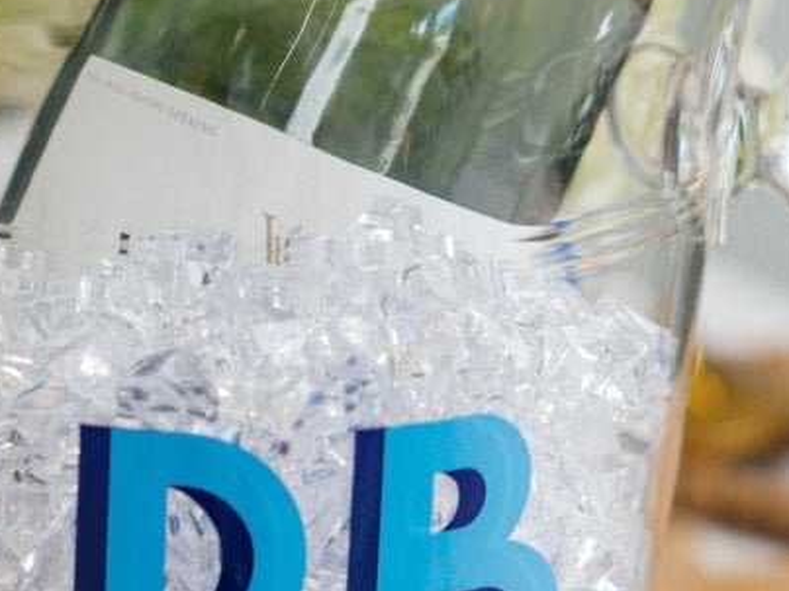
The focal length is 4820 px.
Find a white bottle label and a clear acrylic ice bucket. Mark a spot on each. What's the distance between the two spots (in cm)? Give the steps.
White bottle label: at (196, 177), depth ~ 73.4 cm
Clear acrylic ice bucket: at (165, 421), depth ~ 70.9 cm
Gap in the image plane ~ 3.7 cm
Depth gap = 73.4 - 70.9 = 2.5 cm
Straight-line distance = sqrt(gap in the image plane**2 + depth gap**2) = sqrt(3.7**2 + 2.5**2) = 4.5 cm
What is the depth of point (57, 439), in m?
0.712
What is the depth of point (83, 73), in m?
0.744
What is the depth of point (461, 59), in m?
0.738
